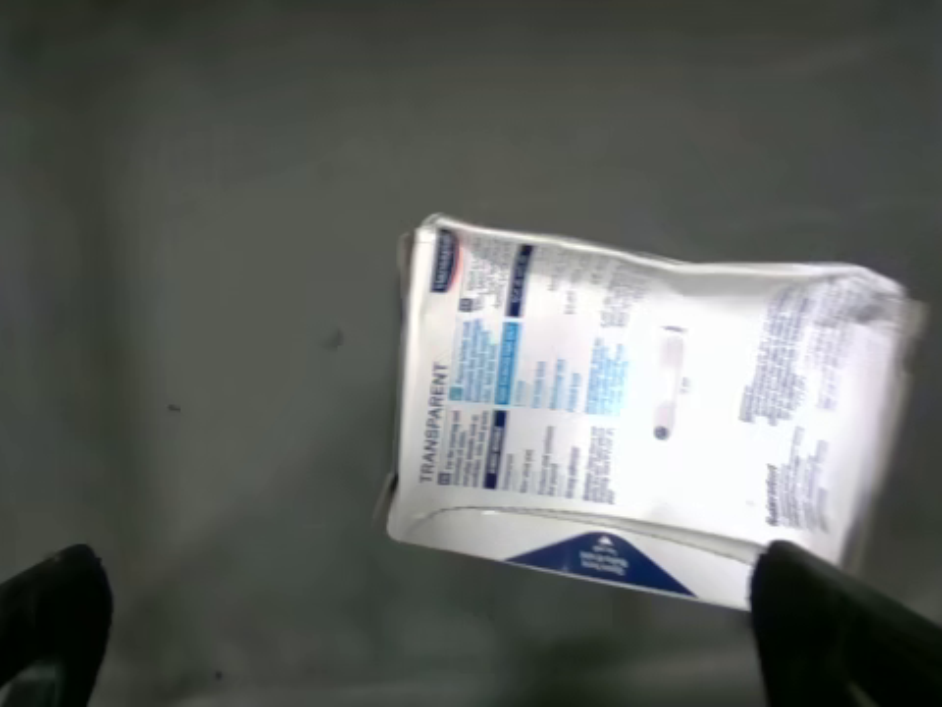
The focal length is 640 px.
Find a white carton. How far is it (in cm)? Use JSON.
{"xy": [652, 395], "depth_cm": 16.4}
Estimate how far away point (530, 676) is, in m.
0.176
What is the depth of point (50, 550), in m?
0.184
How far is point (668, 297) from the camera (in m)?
0.162
